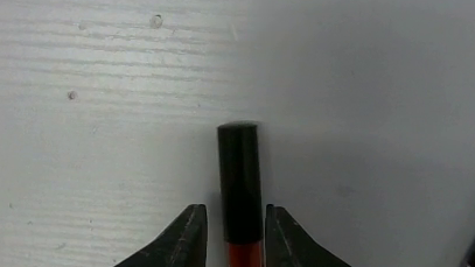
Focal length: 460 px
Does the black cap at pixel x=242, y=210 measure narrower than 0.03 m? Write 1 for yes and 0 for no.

1

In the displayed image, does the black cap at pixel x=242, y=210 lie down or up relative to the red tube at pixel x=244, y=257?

Up

